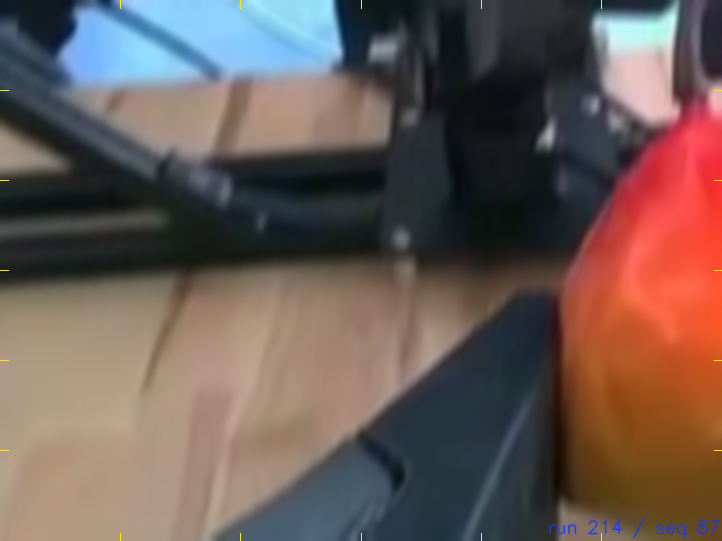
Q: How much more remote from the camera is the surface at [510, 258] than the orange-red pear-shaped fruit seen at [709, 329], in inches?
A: ~20.4 in.
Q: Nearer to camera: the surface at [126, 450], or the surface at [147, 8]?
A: The surface at [126, 450].
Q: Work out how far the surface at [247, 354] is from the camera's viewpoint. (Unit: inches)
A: ~23.2 in.
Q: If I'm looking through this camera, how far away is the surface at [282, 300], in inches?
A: ~24.1 in.
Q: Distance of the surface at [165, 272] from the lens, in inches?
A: ~25.3 in.
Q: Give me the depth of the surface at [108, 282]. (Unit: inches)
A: ~25.3 in.
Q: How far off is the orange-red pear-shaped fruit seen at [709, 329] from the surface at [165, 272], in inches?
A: ~22.4 in.
